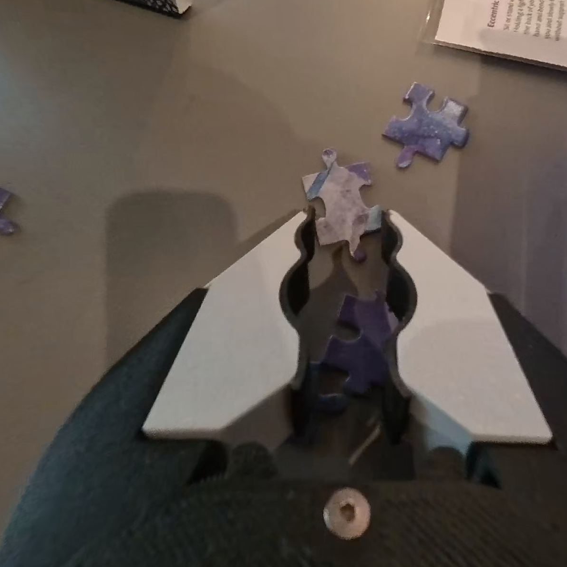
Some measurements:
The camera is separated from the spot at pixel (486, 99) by 149 millimeters.
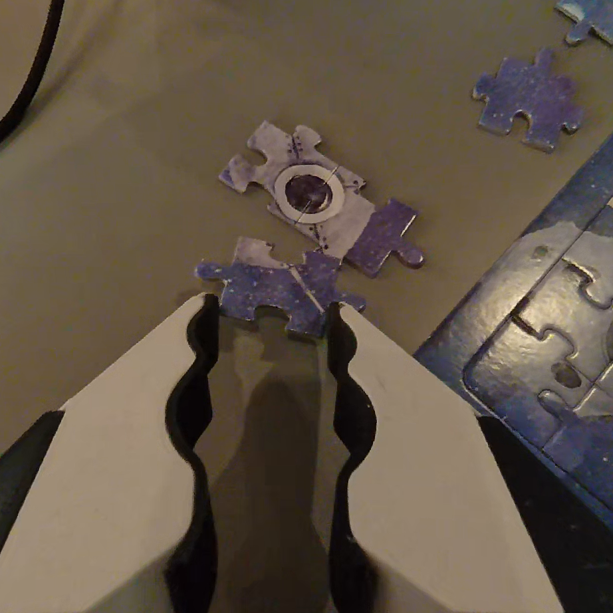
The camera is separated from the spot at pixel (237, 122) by 191 millimeters.
